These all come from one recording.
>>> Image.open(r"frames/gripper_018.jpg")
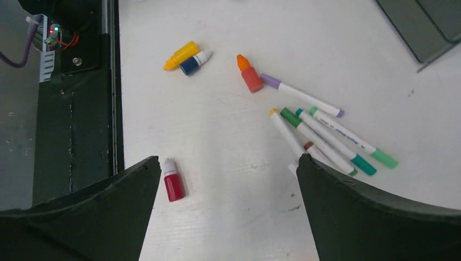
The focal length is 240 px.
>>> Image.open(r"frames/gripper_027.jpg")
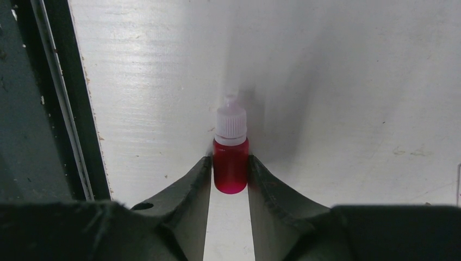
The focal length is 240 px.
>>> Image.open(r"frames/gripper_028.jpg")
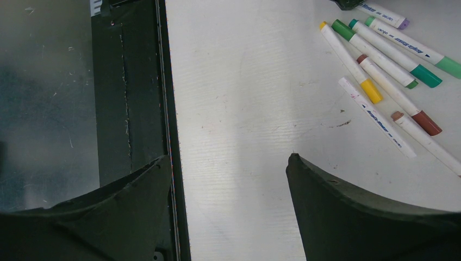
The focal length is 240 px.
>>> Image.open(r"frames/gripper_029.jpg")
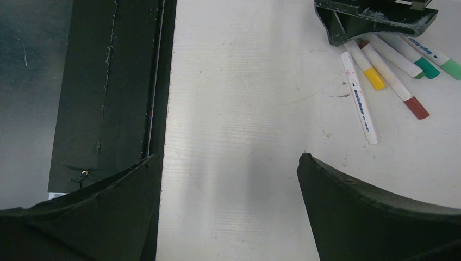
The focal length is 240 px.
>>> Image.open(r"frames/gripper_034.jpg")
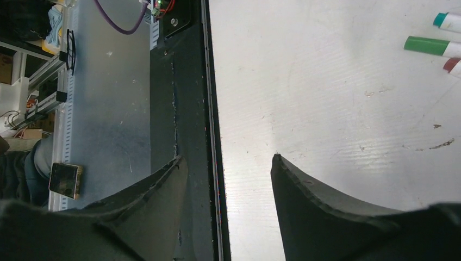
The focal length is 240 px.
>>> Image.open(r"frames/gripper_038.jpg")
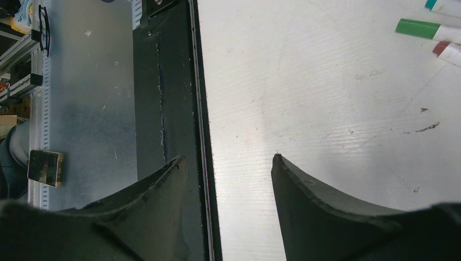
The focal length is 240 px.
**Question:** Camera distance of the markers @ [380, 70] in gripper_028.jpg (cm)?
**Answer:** 27.9

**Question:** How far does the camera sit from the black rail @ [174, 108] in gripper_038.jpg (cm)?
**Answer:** 36.4

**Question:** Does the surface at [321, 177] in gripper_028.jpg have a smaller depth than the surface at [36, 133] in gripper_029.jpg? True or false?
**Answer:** True.

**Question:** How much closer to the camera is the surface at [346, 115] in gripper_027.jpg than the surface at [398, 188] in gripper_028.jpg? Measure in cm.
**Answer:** 14.1

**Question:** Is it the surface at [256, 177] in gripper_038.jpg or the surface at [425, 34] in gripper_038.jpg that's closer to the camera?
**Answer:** surface at [425, 34] in gripper_038.jpg

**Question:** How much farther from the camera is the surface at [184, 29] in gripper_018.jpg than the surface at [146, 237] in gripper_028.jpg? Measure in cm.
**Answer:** 26.8

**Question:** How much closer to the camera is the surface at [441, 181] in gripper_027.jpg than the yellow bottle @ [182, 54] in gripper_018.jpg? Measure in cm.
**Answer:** 18.3

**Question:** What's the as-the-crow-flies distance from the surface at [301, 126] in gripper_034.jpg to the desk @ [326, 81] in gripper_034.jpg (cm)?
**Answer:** 5.7

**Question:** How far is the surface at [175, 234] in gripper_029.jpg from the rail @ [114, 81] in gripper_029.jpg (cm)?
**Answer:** 22.6

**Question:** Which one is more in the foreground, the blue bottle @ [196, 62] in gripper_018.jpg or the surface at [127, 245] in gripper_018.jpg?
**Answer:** surface at [127, 245] in gripper_018.jpg

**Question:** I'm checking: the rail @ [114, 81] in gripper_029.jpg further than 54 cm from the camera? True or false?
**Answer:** False.

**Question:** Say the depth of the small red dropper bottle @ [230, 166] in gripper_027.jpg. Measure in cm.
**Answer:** 13.1

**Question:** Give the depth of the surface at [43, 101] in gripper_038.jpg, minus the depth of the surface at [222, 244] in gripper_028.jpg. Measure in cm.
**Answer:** 28.1

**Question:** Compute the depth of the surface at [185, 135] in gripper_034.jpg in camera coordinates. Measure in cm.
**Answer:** 37.6

